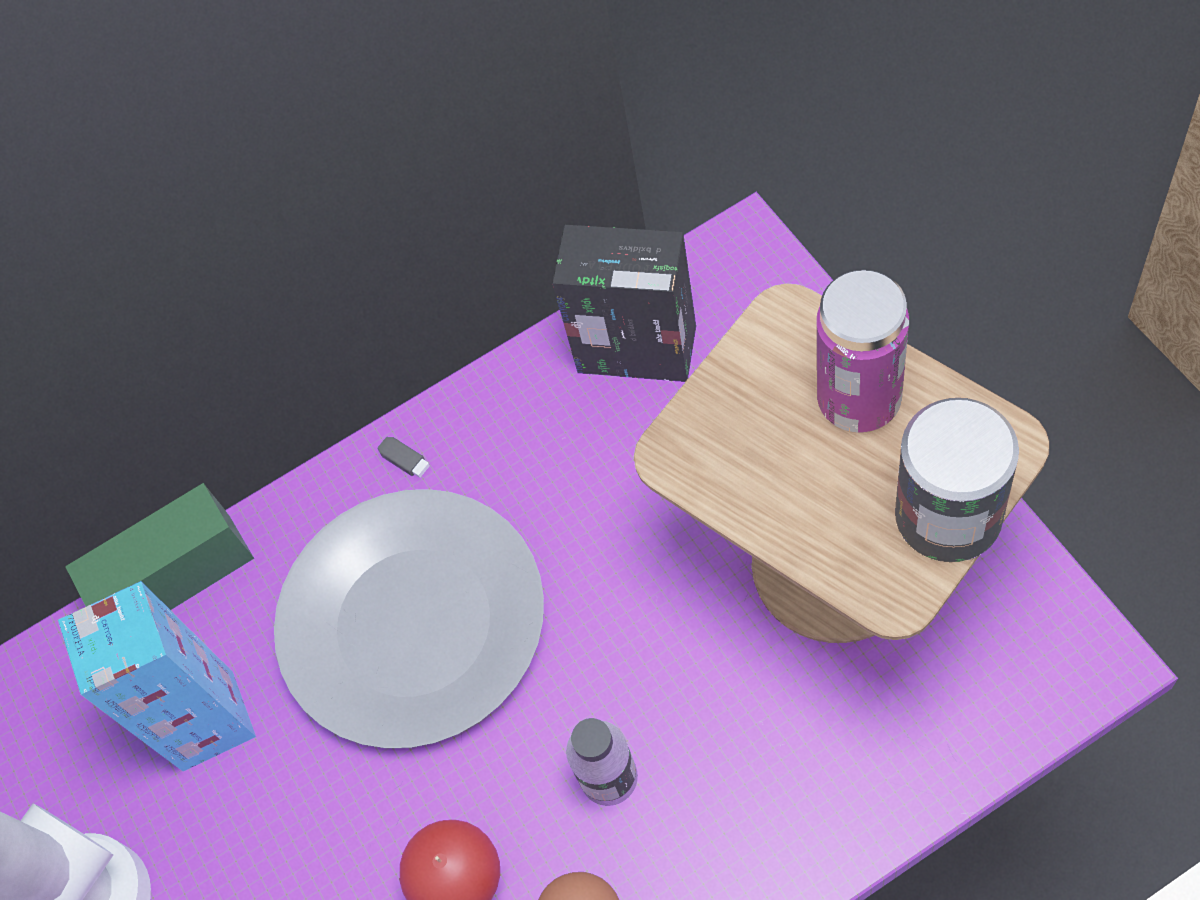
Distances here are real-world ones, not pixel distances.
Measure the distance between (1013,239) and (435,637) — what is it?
1442 millimetres

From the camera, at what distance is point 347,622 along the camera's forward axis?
1369 millimetres

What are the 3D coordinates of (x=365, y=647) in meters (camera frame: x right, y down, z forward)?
(-0.200, 0.168, 1.356)

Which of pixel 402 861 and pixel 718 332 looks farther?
pixel 718 332

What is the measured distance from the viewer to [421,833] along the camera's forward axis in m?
1.22

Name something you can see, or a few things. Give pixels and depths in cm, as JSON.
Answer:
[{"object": "block", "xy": [166, 553], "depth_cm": 134.7}, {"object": "box", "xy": [626, 301], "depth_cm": 132.7}]

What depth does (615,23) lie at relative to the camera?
2759mm

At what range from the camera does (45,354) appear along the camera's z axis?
5.217ft

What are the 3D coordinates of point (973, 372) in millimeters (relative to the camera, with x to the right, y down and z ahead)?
(556, -115, 2369)

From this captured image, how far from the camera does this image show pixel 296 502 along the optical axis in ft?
4.70

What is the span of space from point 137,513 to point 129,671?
763mm

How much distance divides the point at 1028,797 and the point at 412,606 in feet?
3.49

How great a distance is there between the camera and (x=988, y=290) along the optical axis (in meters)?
2.43

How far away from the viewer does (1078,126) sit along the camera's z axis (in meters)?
2.54

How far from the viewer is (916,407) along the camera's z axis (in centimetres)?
115.6

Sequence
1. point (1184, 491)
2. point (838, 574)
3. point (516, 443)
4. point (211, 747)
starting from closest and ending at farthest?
point (838, 574) → point (211, 747) → point (516, 443) → point (1184, 491)

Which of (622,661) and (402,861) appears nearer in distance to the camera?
(402,861)

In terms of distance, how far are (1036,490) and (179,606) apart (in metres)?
1.32
